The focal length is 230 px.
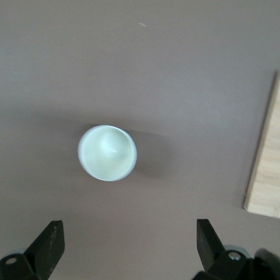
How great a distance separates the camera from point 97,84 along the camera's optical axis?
14.69 inches

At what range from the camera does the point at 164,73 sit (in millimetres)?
364

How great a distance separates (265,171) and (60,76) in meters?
0.37

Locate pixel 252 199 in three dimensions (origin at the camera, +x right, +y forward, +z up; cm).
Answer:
(18.5, 36.5, -9.8)

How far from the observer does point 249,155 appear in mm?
370

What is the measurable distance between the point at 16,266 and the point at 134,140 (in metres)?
0.29

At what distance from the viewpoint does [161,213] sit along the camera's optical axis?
0.39 meters

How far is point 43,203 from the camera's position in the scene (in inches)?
15.87

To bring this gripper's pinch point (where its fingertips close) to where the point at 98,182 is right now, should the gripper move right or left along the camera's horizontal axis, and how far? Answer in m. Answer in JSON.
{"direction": "left", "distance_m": 0.065}

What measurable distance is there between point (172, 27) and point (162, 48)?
1.41 inches

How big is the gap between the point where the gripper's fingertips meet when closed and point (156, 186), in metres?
0.23

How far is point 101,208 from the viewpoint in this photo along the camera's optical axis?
39.8cm

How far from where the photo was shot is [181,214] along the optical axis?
1.279 feet

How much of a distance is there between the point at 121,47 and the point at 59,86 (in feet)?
0.39

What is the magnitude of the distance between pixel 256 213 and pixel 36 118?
410 mm

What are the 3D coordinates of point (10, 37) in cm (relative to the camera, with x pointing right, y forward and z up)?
(-21.2, 37.2, 16.8)

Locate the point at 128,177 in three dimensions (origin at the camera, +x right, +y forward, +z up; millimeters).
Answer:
(-19, 389, -65)

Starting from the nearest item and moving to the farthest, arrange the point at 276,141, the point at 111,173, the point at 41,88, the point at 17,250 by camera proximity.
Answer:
the point at 111,173
the point at 276,141
the point at 41,88
the point at 17,250

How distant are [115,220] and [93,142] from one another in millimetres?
155

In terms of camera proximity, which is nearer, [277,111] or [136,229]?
[277,111]

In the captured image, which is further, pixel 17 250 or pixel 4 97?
pixel 17 250

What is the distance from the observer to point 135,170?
0.39 meters

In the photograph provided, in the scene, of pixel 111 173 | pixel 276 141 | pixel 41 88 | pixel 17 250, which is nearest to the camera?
pixel 111 173

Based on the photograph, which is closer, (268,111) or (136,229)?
(268,111)

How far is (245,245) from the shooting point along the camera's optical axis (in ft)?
1.27

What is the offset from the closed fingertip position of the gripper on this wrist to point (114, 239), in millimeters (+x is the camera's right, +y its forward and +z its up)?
(-39, 239, -119)

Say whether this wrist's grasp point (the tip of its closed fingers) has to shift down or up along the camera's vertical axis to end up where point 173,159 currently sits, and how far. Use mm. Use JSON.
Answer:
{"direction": "up", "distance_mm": 26}
